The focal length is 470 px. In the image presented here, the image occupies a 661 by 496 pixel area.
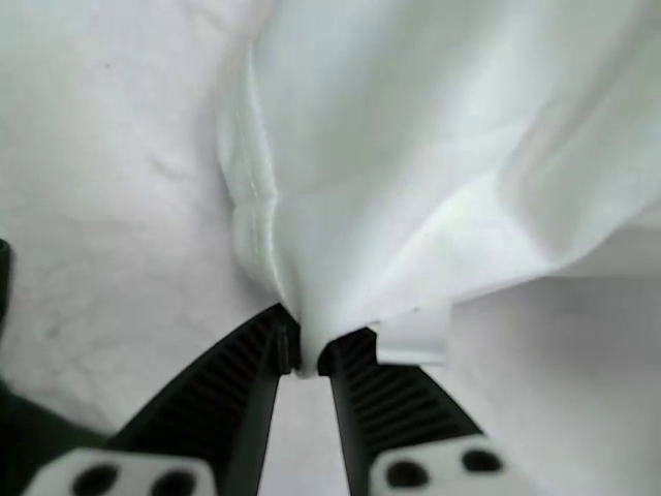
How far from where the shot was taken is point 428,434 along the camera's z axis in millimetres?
90

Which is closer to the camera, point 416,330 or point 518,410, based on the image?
point 416,330

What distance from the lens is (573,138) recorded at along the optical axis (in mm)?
143

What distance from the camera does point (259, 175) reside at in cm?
14.2

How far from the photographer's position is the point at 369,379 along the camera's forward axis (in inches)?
4.18

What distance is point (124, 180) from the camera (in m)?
0.14

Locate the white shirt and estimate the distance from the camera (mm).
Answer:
[413, 186], 137 mm

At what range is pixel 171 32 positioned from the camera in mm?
130

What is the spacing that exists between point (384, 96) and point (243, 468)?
10.4cm

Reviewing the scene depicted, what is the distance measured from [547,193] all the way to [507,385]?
0.06 m

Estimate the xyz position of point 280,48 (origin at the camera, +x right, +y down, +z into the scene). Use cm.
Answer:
(-1.1, -5.5, 13.4)

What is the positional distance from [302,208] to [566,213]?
81mm

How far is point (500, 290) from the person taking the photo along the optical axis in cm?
14.6

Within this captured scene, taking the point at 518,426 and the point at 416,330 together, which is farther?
the point at 518,426

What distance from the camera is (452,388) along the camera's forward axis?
15.7cm

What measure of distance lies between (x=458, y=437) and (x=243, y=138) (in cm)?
9.8

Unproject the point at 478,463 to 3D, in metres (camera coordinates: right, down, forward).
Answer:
(0.028, 0.039, 0.082)
